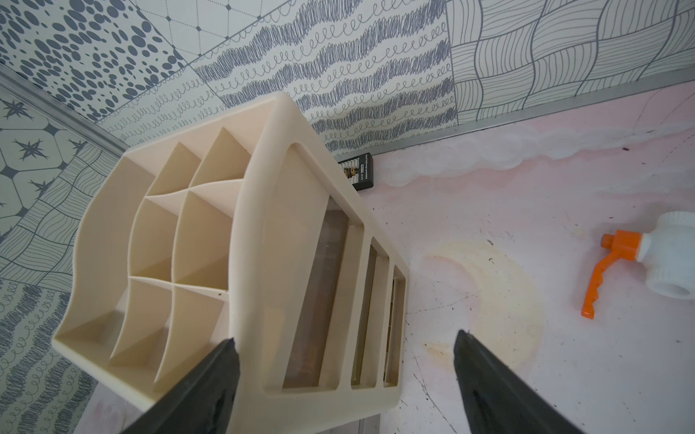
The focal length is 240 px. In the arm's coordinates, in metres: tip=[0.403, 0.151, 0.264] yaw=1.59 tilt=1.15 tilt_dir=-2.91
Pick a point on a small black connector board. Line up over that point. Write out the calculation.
Small black connector board: pixel (358, 167)
Spot straight below the gripper: (436, 387)
Offset right in the image ≈ -0.072 m
Offset up in the image ≈ 0.323 m
Image right, in the arm's axes = (cos(yaw), sin(yaw)) = (cos(1.59), sin(1.59)) = (-0.019, 1.000)
Image up, in the arm's axes = (-sin(yaw), cos(yaw)) = (-1.000, -0.019)
Move = offset right × image right + offset up × image up = -0.072 × (-0.019, 1.000) + 0.323 × (-1.000, -0.019) = (-0.322, -0.078) m
Goal = tip + move = (0.403, 0.151) + (-0.322, -0.078) = (0.081, 0.073) m
Distance to move = √((-0.322)² + (-0.078)²) = 0.331 m
Lined up before moving (within 0.02 m)? 0.331 ≥ 0.02, so no
